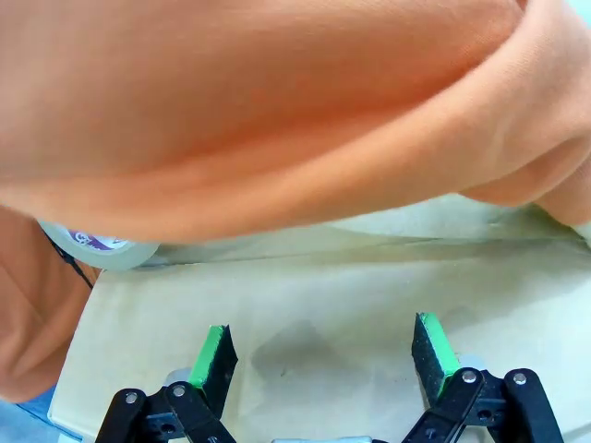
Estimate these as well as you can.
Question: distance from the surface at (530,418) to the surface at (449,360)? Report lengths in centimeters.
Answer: 3.5 cm

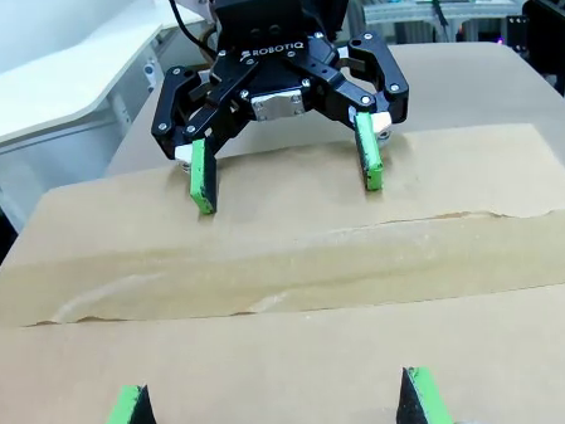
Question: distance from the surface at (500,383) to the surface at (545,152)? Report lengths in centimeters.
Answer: 16.1 cm

